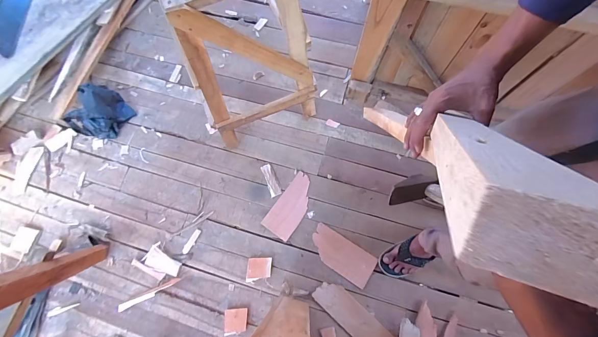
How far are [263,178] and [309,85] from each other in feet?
1.283

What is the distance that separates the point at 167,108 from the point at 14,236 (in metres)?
0.740

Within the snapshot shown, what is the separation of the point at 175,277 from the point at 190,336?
0.656 feet

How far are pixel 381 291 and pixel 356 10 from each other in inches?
47.53

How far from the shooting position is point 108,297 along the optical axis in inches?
40.49

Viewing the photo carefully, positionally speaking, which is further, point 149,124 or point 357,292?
point 149,124

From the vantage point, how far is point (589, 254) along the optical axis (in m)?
0.083

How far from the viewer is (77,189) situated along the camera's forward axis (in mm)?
1153

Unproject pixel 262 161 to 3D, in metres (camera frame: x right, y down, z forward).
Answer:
(-0.143, -0.027, 1.148)

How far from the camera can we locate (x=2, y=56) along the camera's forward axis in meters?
1.087

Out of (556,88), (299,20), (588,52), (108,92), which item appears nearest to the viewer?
(299,20)

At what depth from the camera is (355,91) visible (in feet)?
3.736

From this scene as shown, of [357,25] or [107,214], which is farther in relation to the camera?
[357,25]

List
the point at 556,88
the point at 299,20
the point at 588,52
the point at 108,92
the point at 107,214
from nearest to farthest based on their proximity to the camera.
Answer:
the point at 299,20 → the point at 588,52 → the point at 556,88 → the point at 107,214 → the point at 108,92

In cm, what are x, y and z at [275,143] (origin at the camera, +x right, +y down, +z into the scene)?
(-9.3, -9.9, 116.8)

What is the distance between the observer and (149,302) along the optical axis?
3.317 ft

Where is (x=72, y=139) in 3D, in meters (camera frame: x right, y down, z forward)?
(-0.941, -0.120, 1.216)

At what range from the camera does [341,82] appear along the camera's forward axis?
4.031 ft

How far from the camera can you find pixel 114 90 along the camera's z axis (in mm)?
1261

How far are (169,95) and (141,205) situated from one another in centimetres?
47.4

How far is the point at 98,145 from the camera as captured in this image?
1208 millimetres

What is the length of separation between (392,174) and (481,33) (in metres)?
0.526

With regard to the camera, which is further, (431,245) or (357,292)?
(357,292)
